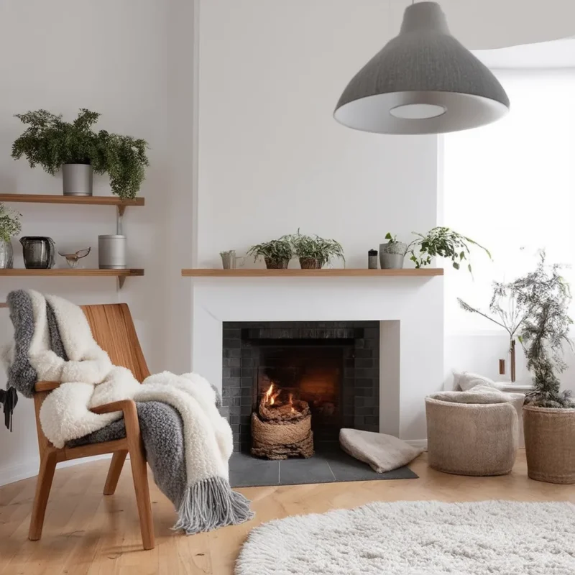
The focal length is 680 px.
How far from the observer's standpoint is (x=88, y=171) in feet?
12.2

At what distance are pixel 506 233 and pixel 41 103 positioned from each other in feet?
10.1

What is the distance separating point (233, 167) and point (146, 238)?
0.69 metres

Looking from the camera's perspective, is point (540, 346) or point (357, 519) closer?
point (357, 519)

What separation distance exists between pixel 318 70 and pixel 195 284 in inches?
57.3

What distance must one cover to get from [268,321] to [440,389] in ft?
3.67

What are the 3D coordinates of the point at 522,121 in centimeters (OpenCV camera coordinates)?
(161, -114, 464)

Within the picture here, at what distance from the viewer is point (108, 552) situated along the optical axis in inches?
102

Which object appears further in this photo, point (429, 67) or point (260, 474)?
point (260, 474)

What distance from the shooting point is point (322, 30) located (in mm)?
3996

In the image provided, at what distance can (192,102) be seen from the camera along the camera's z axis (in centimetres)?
394

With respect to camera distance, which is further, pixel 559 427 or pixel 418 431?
pixel 418 431

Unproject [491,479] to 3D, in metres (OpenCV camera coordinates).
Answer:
(1.06, 1.00, 3.53)

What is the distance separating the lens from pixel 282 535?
8.76 ft

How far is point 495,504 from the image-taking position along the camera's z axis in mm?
3055

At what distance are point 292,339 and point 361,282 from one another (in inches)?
21.6

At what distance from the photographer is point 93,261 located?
3.97 m

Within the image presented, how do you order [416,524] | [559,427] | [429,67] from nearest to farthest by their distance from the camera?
[429,67], [416,524], [559,427]

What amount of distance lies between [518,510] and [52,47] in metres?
3.44

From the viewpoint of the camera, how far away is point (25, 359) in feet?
9.17

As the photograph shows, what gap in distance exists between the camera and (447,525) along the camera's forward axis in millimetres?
2781

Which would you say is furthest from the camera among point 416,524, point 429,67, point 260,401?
point 260,401

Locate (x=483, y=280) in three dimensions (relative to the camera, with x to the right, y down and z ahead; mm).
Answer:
(1331, -46, 4590)
